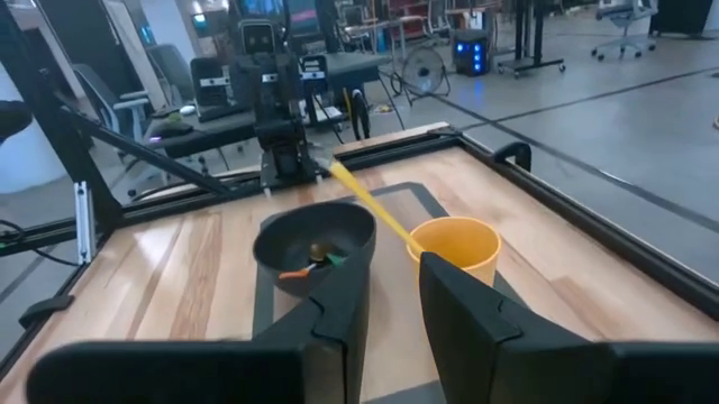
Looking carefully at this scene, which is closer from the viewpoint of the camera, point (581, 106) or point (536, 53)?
point (581, 106)

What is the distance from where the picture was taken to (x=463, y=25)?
484.9cm

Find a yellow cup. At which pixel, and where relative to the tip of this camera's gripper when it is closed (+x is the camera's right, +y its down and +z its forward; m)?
(452, 249), offset (0.080, 0.026, 0.256)

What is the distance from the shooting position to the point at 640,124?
9.087 feet

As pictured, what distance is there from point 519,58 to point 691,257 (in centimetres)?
396.0

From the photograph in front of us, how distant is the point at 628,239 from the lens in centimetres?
41.8

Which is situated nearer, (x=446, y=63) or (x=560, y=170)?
(x=560, y=170)

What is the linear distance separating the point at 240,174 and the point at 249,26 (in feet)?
1.224

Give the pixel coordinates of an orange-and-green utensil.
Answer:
(306, 269)

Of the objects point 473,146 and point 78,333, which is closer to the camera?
point 78,333

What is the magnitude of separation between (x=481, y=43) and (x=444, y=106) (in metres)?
1.246

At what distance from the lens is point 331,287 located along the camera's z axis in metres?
0.079

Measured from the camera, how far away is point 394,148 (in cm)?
80.7

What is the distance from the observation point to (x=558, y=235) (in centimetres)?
46.8

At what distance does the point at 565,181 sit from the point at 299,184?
2036mm

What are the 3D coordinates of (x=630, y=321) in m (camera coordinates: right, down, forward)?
(0.254, 0.110, 0.341)

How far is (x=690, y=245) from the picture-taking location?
1579 millimetres

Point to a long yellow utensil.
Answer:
(371, 202)

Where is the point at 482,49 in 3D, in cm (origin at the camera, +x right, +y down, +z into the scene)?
(152.6, -196.1, 459.9)

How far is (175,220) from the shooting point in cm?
69.2
